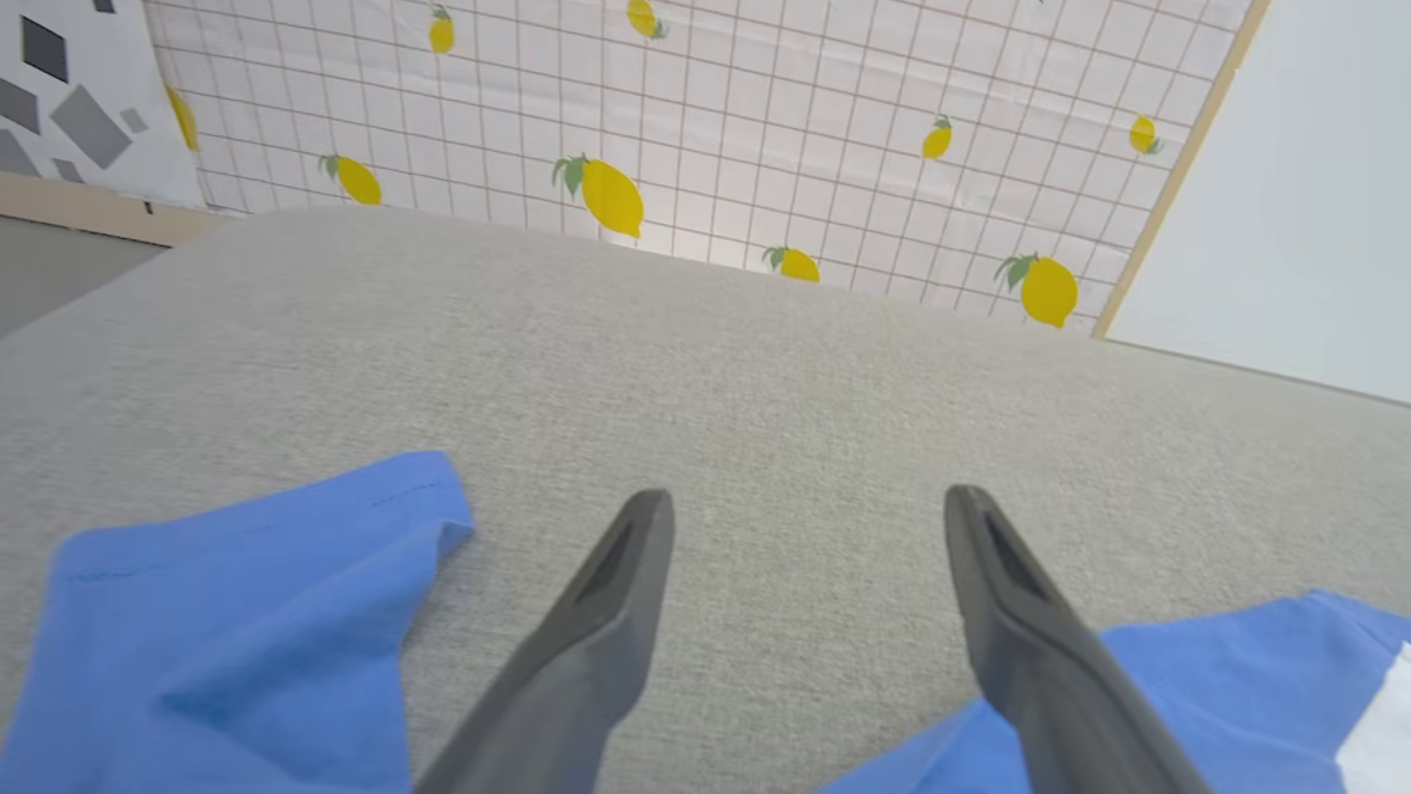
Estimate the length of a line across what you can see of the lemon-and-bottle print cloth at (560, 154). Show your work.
True size ≈ 123.2 cm
Edges: (197, 154), (1179, 154)
Apparent size = 1179 − 197 = 982 px
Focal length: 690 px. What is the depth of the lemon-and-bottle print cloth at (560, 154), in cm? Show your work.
Depth = focal length × true size ÷ apparent size = 690 × 123.2 ÷ 982 = 86.6 cm
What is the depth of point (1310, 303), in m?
1.065
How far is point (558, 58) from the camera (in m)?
0.782
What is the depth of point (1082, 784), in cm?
6.2
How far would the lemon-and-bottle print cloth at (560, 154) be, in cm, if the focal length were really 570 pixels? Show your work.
Depth = focal length × true size ÷ apparent size = 570 × 123.2 ÷ 982 = 71.5 cm
